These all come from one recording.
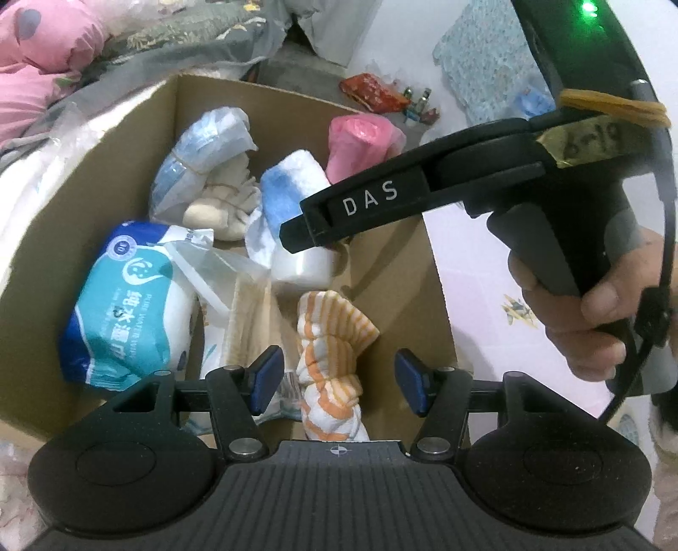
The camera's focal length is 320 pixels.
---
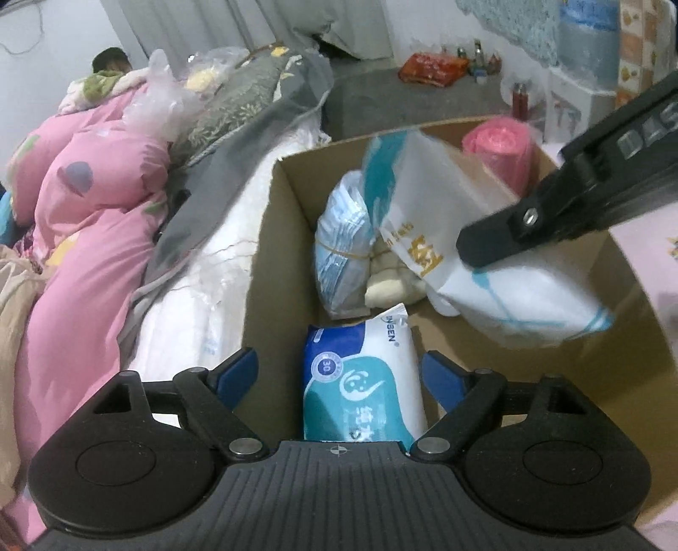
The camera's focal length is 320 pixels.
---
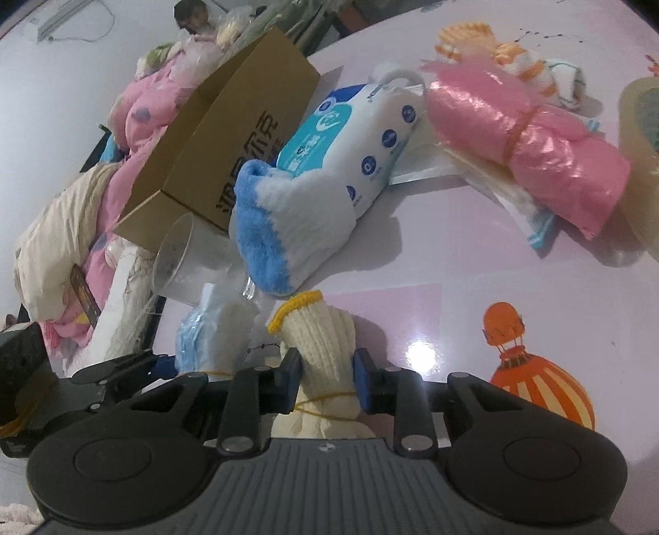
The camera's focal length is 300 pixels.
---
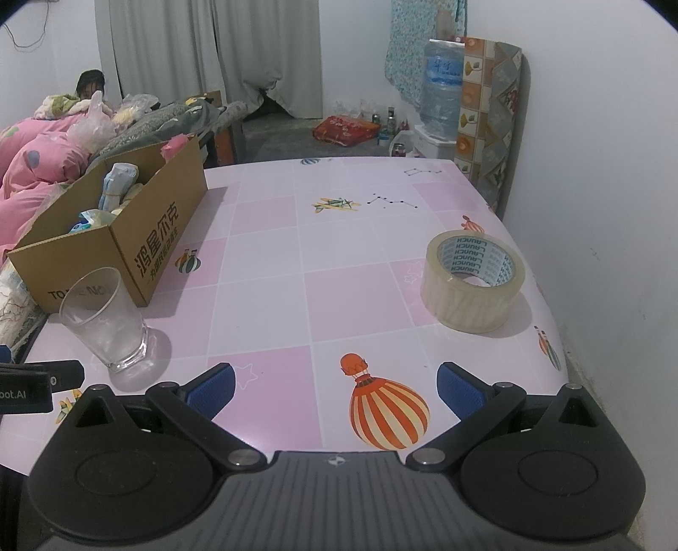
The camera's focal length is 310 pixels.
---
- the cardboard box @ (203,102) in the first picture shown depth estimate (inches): 9.7
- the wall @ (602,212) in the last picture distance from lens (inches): 22.5
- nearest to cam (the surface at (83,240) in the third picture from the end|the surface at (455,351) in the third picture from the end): surface at (455,351) in the third picture from the end
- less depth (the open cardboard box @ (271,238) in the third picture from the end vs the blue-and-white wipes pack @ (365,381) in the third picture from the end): blue-and-white wipes pack
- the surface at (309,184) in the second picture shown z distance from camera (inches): 11.0
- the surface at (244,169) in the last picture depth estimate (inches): 23.3
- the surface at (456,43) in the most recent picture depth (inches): 31.1
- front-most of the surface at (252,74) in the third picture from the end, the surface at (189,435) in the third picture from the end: surface at (189,435) in the third picture from the end
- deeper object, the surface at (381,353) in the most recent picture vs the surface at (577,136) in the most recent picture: surface at (577,136) in the most recent picture
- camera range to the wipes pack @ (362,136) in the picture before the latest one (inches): 7.3
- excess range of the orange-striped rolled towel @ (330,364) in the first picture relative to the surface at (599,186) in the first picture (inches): 4.4
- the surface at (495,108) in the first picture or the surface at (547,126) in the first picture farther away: surface at (495,108) in the first picture
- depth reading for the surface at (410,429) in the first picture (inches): 6.2
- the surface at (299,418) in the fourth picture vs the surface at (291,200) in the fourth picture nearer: surface at (299,418) in the fourth picture
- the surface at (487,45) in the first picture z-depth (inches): 52.8
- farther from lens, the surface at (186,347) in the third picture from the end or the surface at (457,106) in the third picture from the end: surface at (457,106) in the third picture from the end
